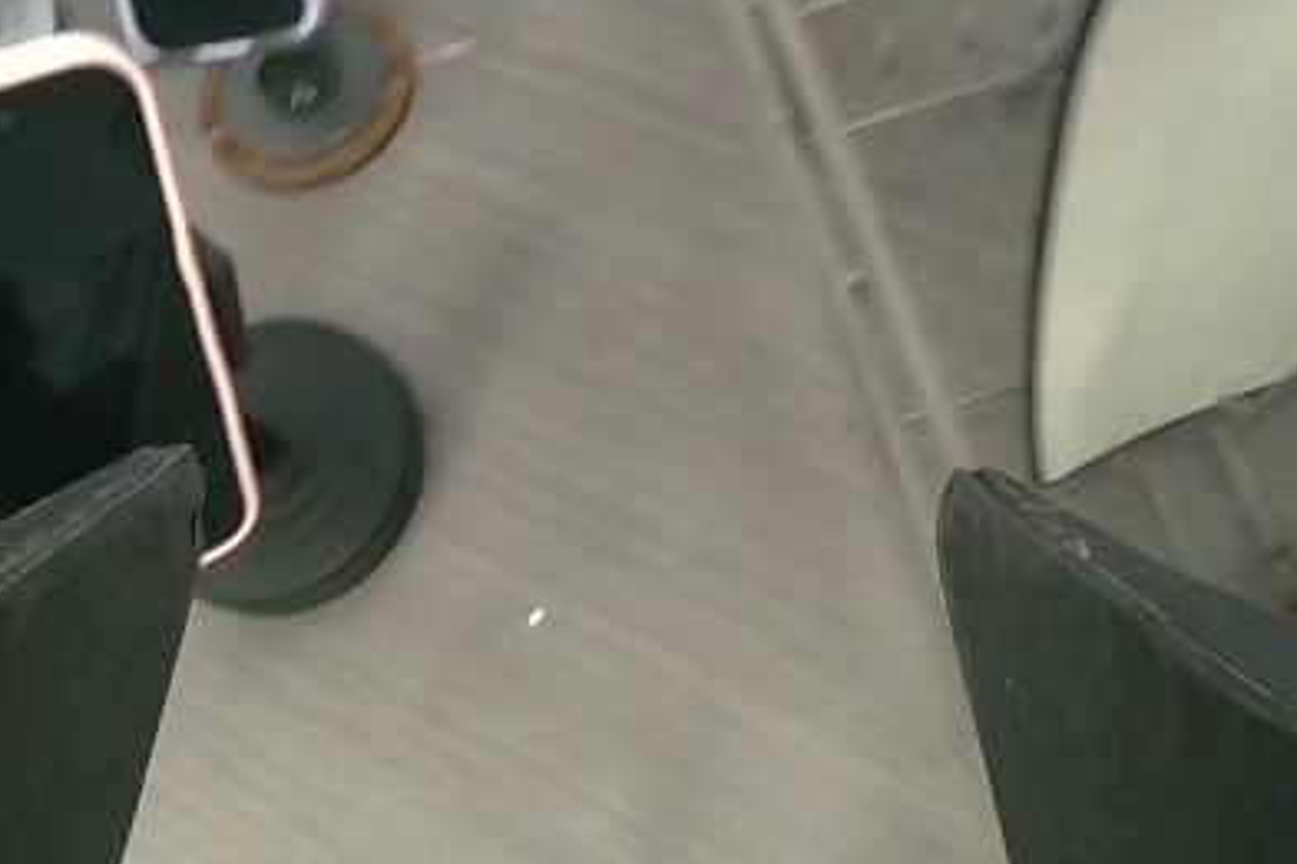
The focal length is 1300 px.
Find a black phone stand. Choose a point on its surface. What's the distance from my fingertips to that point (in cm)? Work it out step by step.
Where the fingertips would meet: pixel (562, 490), depth ≈ 14.9 cm
Black phone stand: pixel (299, 117), depth ≈ 53.0 cm
Ahead = object depth − fingertip depth = 53.0 − 14.9 = 38.1 cm
Right of the fingertips ≈ -11.5 cm
Down from the fingertips ≈ -10.6 cm
Straight-line distance = √(ahead² + right² + down²) = √(38.1² + (-11.5)² + (-10.6)²) = 41.2 cm
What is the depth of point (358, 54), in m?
0.537
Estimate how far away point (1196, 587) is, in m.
0.101
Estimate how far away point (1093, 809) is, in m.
0.103
